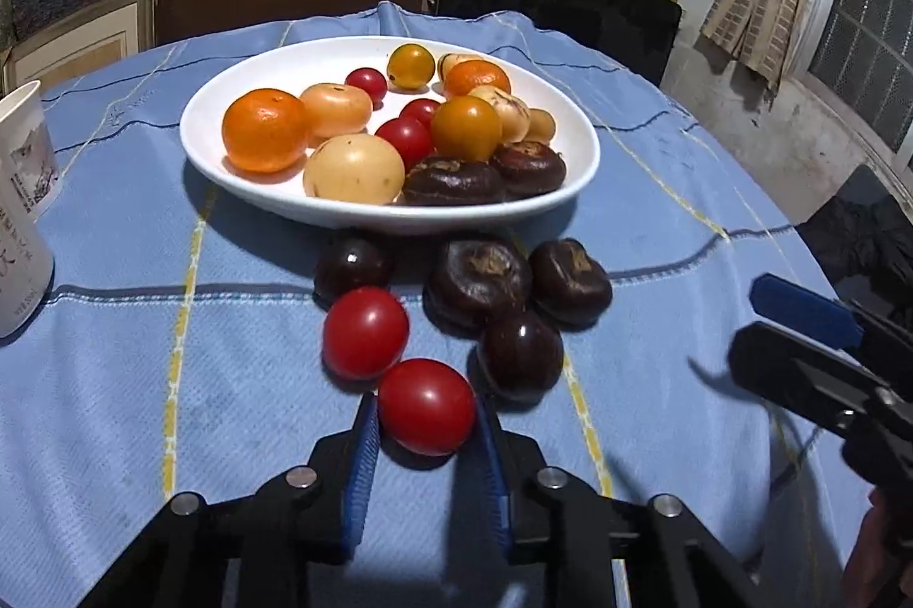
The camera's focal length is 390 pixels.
- In the picture, is moving to the blue checked cloth located at [166, 368] from the centre a move away from or towards the right edge?
- Away from
- To move the blue checked cloth located at [166, 368] farther from the middle of the picture, which way would it have to go, right or left?
- Left
